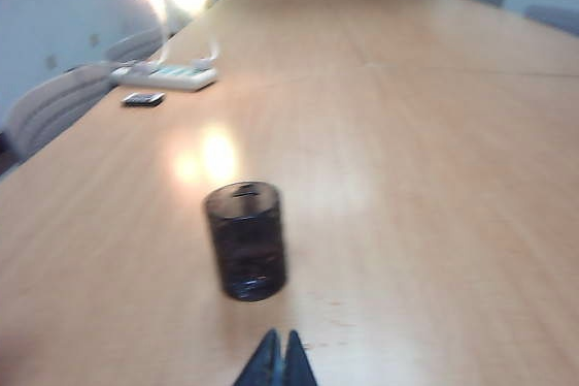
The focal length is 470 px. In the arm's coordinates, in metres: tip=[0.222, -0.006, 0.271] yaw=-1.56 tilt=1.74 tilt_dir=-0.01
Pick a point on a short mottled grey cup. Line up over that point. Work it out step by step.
Short mottled grey cup: pixel (247, 240)
Going straight down, the gripper lands: below the picture
Offset right in the picture ≈ -0.085 m
Offset up in the picture ≈ 0.305 m
Picture right, in the arm's axes = (cos(yaw), sin(yaw)) = (cos(-1.56), sin(-1.56)) = (0.011, -1.000)
Picture up, in the arm's axes = (-sin(yaw), cos(yaw)) = (1.000, 0.011)
Move = offset right · picture right + offset up · picture up = -0.085 · (0.011, -1.000) + 0.305 · (1.000, 0.011) = (0.304, 0.088) m
Target = tip + move = (0.222, -0.006) + (0.304, 0.088) = (0.526, 0.082) m
Distance to move = √(0.304² + 0.088²) = 0.316 m
Lined up to begin with (within 0.02 m)? 0.316 ≥ 0.02, so no
